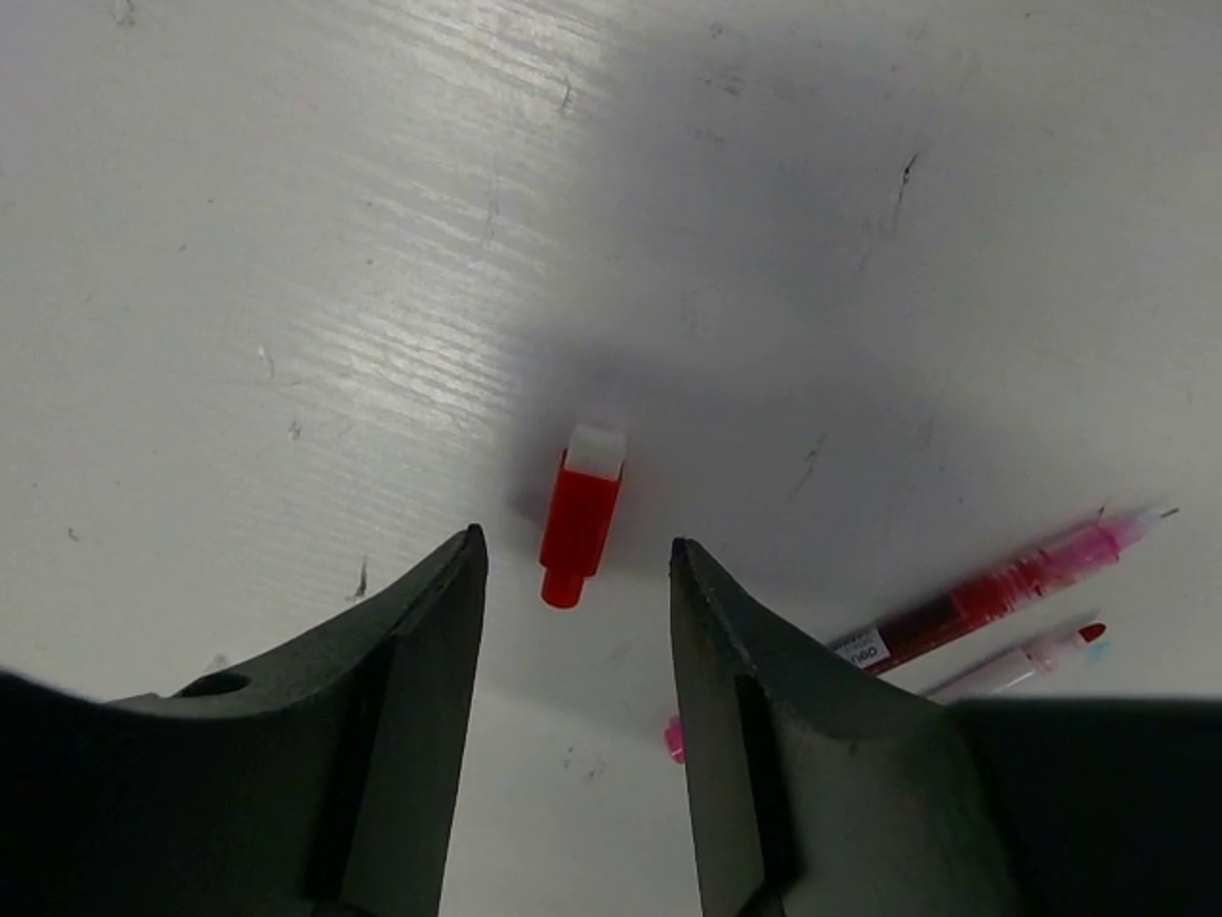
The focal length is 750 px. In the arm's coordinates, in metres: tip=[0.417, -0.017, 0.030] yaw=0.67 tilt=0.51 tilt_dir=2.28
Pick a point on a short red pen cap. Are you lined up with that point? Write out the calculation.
Short red pen cap: pixel (583, 518)
Going straight down, the gripper lands at: (581, 531)
Gap right in the image: about 0.000 m
Gap up in the image: about 0.003 m
Image right, in the arm's axes = (cos(yaw), sin(yaw)) = (cos(0.67), sin(0.67)) = (0.784, 0.621)
Image up, in the arm's axes = (-sin(yaw), cos(yaw)) = (-0.621, 0.784)
Move = gap right * image right + gap up * image up = 0.000 * (0.784, 0.621) + 0.003 * (-0.621, 0.784) = (-0.002, 0.002) m
New position = tip + move = (0.417, -0.017) + (-0.002, 0.002) = (0.415, -0.015) m
Distance to move = sqrt((-0.002)^2 + 0.002^2) = 0.003 m
Lined up (within 0.02 m)? 0.003 < 0.02, so yes
